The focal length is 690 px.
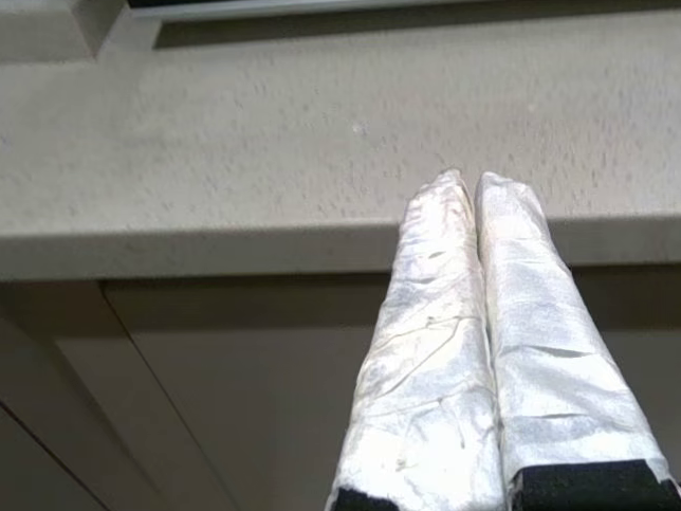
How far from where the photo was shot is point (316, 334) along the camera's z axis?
1.515ft

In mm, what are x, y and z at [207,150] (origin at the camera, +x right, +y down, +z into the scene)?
(-76, -62, 415)

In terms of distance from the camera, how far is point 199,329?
1.532 ft

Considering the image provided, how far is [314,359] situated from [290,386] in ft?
0.146

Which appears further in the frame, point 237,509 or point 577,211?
point 237,509

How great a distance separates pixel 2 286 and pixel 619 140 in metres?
0.380

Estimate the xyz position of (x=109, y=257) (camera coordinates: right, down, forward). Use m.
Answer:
(-0.128, 0.001, 0.402)

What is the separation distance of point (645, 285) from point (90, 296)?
0.345 meters

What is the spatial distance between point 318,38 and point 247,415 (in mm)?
294

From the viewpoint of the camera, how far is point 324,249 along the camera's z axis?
1.226 feet

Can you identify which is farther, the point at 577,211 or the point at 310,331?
the point at 310,331

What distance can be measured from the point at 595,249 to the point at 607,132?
68 mm

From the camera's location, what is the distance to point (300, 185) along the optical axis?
382 mm

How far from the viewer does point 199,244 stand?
0.382m

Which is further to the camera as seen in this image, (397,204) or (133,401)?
(133,401)

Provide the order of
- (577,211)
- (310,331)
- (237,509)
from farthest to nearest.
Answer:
(237,509) > (310,331) > (577,211)

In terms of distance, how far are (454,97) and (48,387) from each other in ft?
1.151

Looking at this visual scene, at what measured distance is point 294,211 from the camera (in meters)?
0.367

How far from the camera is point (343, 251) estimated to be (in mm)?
374

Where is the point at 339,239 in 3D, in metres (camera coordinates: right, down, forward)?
(0.001, -0.009, 0.366)

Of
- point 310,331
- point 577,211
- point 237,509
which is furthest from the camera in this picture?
point 237,509

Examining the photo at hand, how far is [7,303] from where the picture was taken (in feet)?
1.518

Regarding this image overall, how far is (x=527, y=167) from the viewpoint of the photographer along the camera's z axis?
361mm
